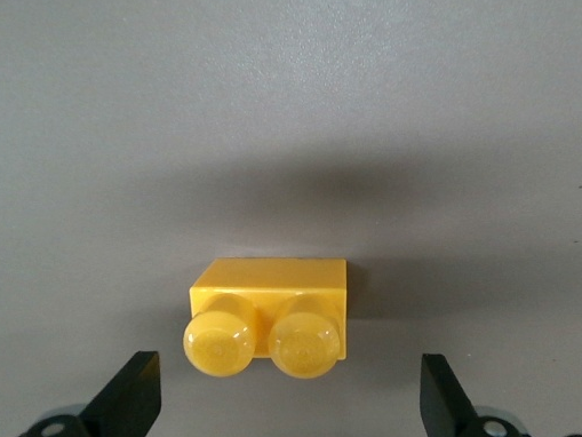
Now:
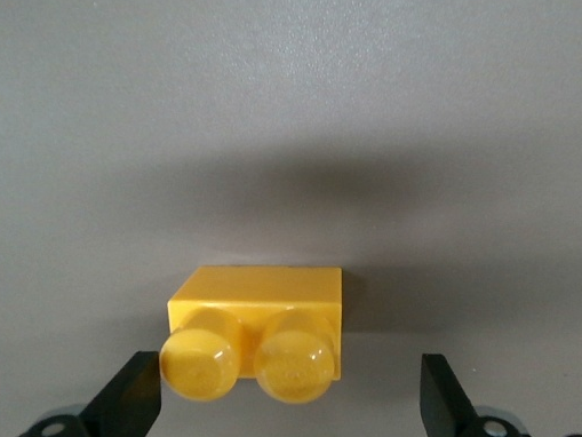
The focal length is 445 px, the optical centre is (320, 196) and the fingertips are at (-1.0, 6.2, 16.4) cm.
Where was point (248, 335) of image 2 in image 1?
[262, 318]
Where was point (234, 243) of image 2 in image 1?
[248, 237]
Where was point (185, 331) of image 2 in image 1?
[207, 313]
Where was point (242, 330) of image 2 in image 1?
[257, 313]
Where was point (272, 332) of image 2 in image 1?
[284, 314]
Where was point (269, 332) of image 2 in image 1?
[281, 315]
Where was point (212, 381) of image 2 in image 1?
[231, 358]
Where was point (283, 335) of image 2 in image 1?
[294, 316]
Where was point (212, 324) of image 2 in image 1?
[230, 308]
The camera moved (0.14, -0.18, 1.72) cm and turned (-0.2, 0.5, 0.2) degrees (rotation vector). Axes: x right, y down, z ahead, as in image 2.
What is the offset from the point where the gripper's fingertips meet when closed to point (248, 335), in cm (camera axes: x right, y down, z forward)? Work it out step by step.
Match in image 1: (262, 318)
Lens distortion: small
Without the rotation = (262, 318) rotated by (0.2, -0.5, -0.2) degrees = (259, 317)
Shift in y = 317 - 335 = -18 px
Pixels from centre = 317 - 196 = 121 px
Depth = (focal length · move down - pixels from centre · move ahead) / shift = (445 · (-0.18) - 121 · 1.72) / (-18) = (-80.1 - 208.12) / (-18) = -288.22 / (-18) = 16.0 cm
Right of the camera = (x - centre x) · depth / focal length = (248 - 320) · 16.0 / 445 = -2.6 cm
Down from the camera = (y - centre y) · depth / focal length = (335 - 196) · 16.0 / 445 = 5.0 cm
From the fingertips = (right, down, depth) - fingertips = (-2.6, 5.0, 16.0) - (-1.0, 6.2, 16.4) = (-1.6, -1.2, -0.4) cm
Between the fingers? maybe
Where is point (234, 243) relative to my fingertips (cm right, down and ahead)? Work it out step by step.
Match in image 1: (248, 237)
Lens distortion: small
Without the rotation = (248, 237) rotated by (0.2, -0.5, -0.2) degrees = (244, 236)
Shift in x = 244 - 234 = 10 px
Pixels from centre = 244 - 320 = -76 px
Depth = (focal length · move right - pixels from centre · move ahead) / shift = (445 · 0.14 - (-76) · 1.72) / 10 = (62.3 - (-130.72)) / 10 = 193.02 / 10 = 19.3 cm
Right of the camera = (x - centre x) · depth / focal length = (234 - 320) · 19.3 / 445 = -3.7 cm
Down from the camera = (y - centre y) · depth / focal length = (243 - 196) · 19.3 / 445 = 2.0 cm
From the fingertips = (right, down, depth) - fingertips = (-3.7, 2.0, 19.3) - (-1.0, 6.2, 16.4) = (-2.7, -4.2, 2.9) cm
Between the fingers? no
